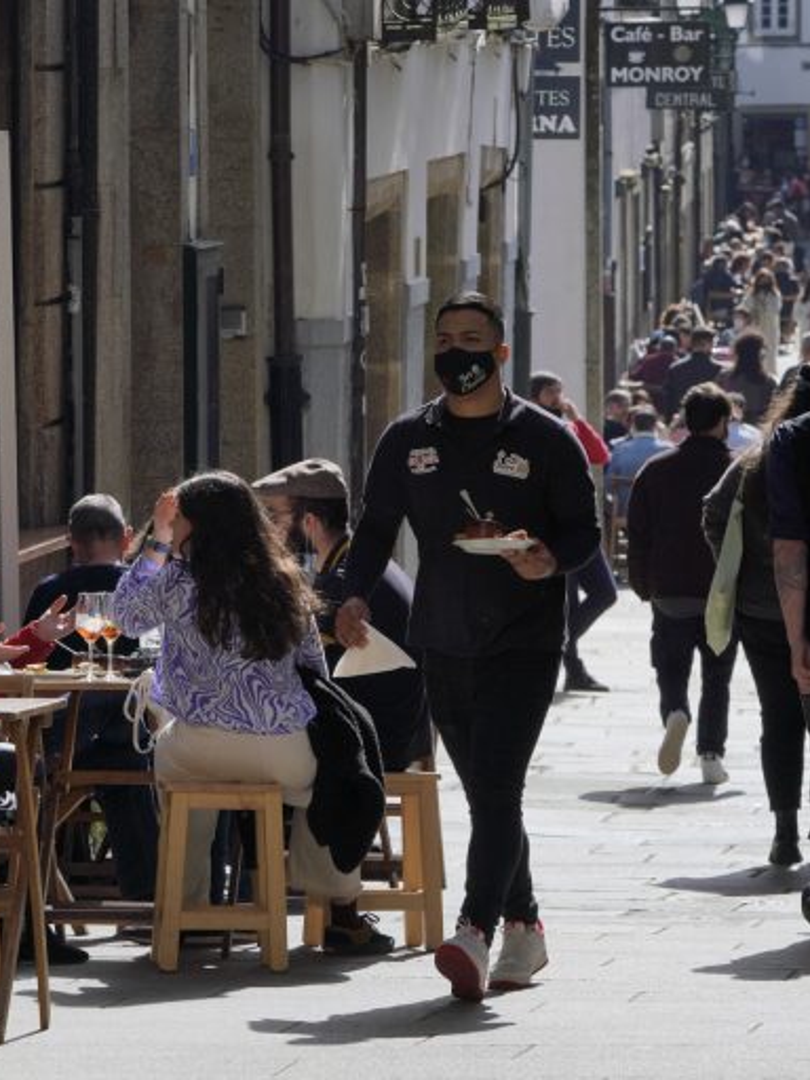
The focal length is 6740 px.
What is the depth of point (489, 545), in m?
15.65
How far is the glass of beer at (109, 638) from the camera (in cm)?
1814.6
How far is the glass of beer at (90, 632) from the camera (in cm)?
1821.8
